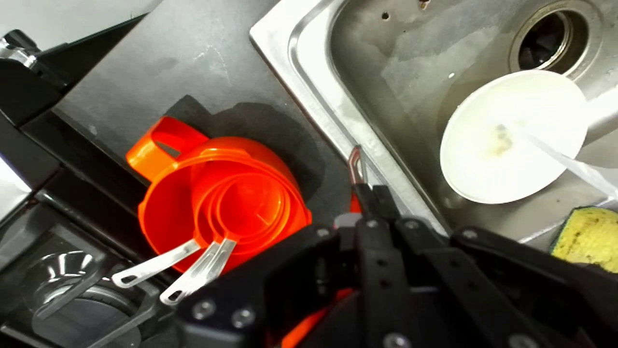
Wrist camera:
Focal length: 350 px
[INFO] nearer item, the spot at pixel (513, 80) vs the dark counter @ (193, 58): dark counter @ (193, 58)
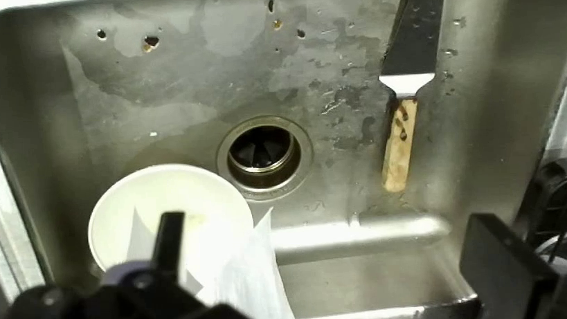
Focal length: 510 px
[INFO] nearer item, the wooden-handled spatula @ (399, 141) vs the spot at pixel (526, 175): spot at pixel (526, 175)
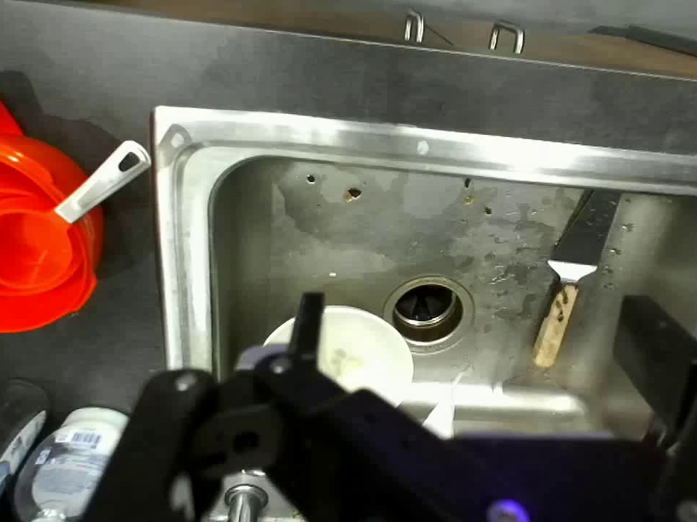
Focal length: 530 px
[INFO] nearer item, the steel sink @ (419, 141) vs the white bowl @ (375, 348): steel sink
